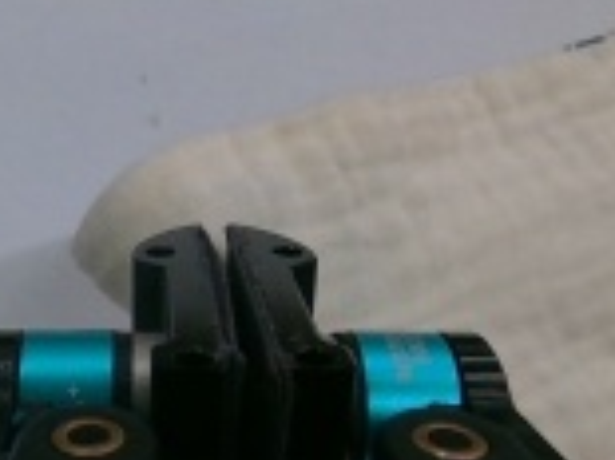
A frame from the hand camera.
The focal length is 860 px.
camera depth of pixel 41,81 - 18 centimetres
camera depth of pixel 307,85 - 21 centimetres
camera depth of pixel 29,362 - 8 centimetres
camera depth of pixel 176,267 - 10 centimetres
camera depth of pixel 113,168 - 17 centimetres
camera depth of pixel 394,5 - 24 centimetres
